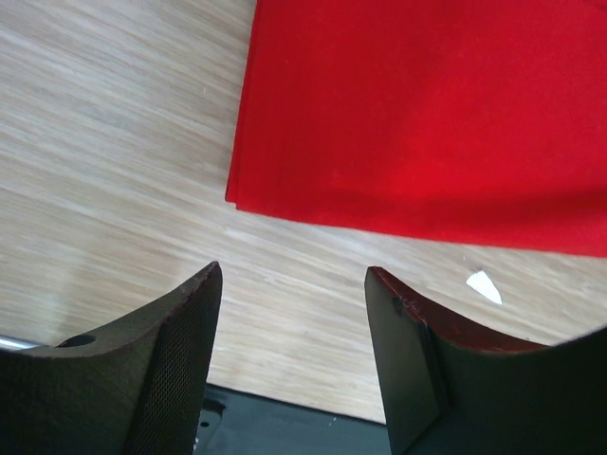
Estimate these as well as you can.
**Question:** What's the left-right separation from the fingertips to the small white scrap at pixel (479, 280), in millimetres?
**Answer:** right: 114mm

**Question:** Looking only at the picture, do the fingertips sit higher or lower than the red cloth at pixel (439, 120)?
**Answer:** lower

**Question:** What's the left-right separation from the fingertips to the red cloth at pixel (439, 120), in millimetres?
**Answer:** right: 69mm

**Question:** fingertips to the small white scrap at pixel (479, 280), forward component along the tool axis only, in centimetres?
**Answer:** around 4.2cm

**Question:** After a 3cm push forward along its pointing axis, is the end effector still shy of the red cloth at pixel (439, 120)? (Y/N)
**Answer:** Y

